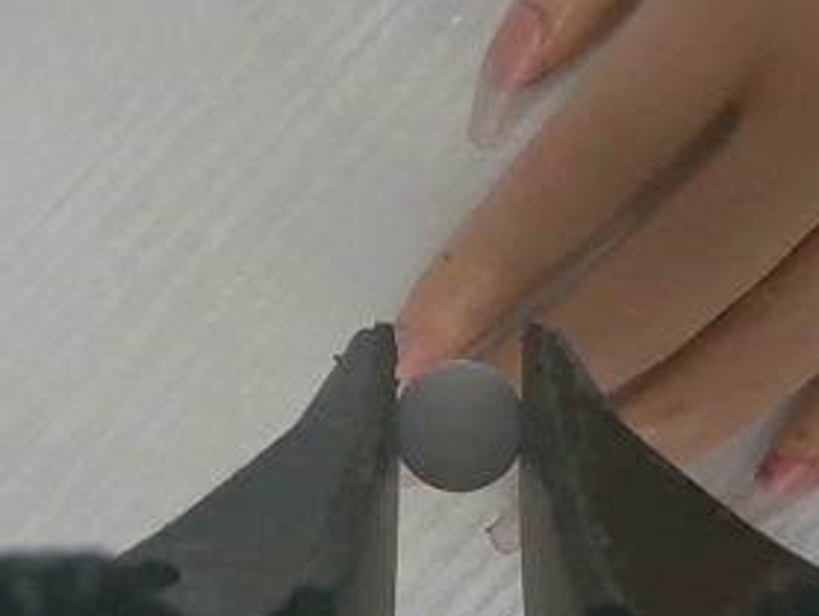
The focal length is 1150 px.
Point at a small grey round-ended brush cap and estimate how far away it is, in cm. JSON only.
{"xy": [464, 425], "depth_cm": 13.3}
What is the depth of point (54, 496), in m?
0.207
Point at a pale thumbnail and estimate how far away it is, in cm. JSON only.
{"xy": [517, 51], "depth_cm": 17.8}
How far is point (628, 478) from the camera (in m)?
0.095
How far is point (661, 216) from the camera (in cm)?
16.3
